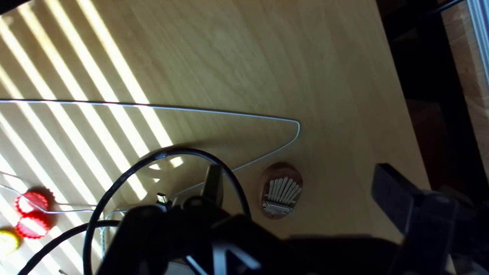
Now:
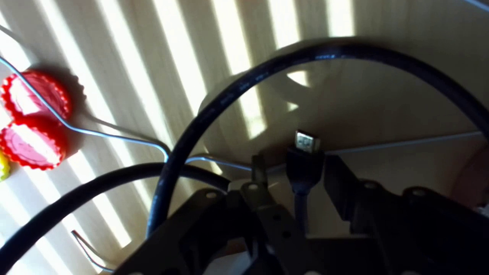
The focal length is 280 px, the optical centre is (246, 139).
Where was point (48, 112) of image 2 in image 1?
[37, 208]
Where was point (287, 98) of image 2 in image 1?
[152, 177]
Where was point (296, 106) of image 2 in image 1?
[158, 179]
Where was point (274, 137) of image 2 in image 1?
[153, 196]
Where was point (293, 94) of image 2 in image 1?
[155, 174]
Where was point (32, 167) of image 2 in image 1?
[31, 237]
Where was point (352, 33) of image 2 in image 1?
[172, 144]
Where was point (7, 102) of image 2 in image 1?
[18, 209]
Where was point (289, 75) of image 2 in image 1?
[149, 166]
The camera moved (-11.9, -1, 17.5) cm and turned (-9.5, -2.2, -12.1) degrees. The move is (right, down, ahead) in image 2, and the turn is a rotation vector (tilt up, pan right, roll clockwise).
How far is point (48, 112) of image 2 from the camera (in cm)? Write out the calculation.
In image 1: (37, 208)
Lens distortion: small
Without the rotation = (37, 208) rotated by (9.5, 2.2, 12.1) degrees = (51, 117)
Disparity in y = 117 - 112 = 5 px, too small to triangulate
Depth by eye ~ 14.5 cm
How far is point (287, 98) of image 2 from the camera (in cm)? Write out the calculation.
In image 1: (152, 177)
Lens distortion: small
Without the rotation = (152, 177) rotated by (9.5, 2.2, 12.1) degrees = (163, 111)
Disparity in x = 163 - 287 = -124 px
Pixels from centre = 163 - 246 = -83 px
Depth = (focal length * move right - pixels from centre * move ahead) / disparity = (280 * (-11.9) - (-83) * 17.5) / (-124) = (-3332 - (-1452.5)) / (-124) = -1879.5 / (-124) = 15.2 cm
